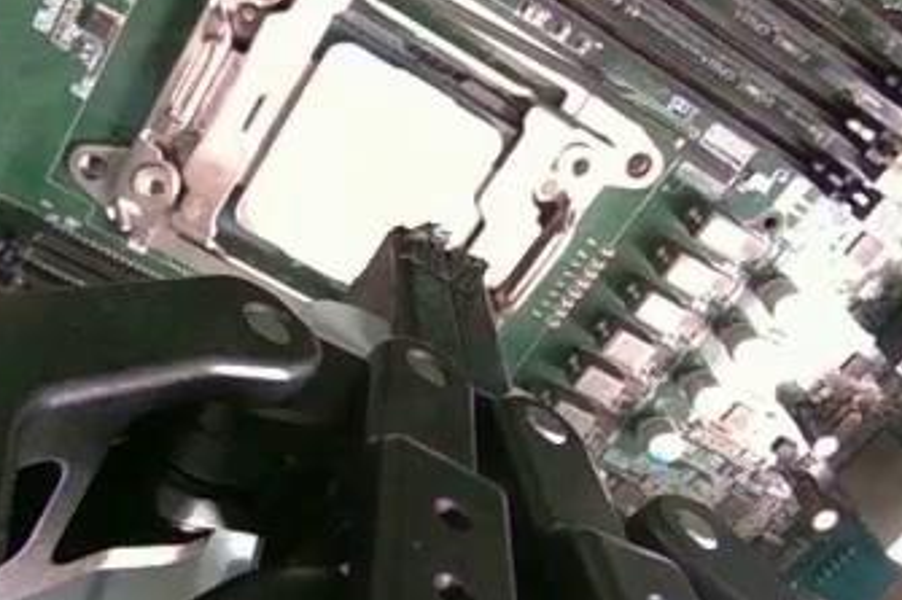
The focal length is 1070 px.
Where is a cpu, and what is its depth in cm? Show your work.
Location: (359, 154)
Opposite edges: (320, 271), (429, 85)
Apparent size = sqrt((429 - 320)^2 + (271 - 85)^2) = 216 px
Actual size: about 4.3 cm
Depth = focal length * actual size / apparent size = 1070 * 4.3 / 216 = 21.3 cm
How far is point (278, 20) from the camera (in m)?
0.19
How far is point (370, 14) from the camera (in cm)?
19.5
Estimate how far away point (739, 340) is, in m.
0.23
